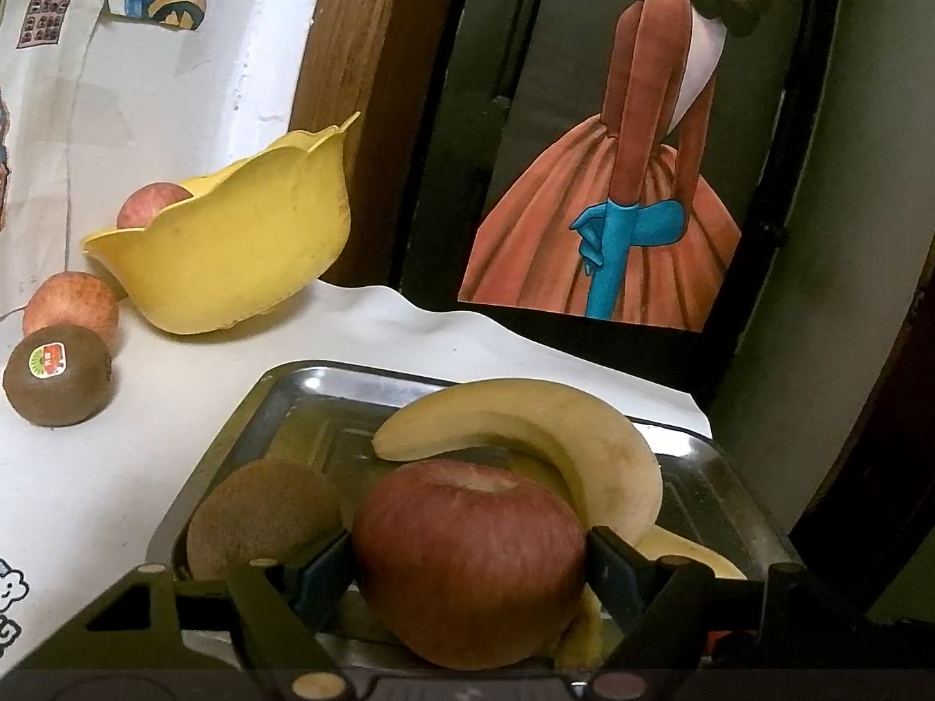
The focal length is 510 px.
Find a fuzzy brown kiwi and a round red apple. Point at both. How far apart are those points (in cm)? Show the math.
Fuzzy brown kiwi: pixel (56, 381), depth ≈ 19.3 cm
Round red apple: pixel (470, 556), depth ≈ 12.1 cm
Offset across the image ≈ 21.1 cm
Depth offset = 19.3 − 12.1 = 7.2 cm
Total distance = √(offset across the image² + depth offset²) = √(21.1² + 7.2²) = 22.3 cm
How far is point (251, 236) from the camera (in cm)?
26.4
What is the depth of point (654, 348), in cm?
102.0
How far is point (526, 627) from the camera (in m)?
0.124
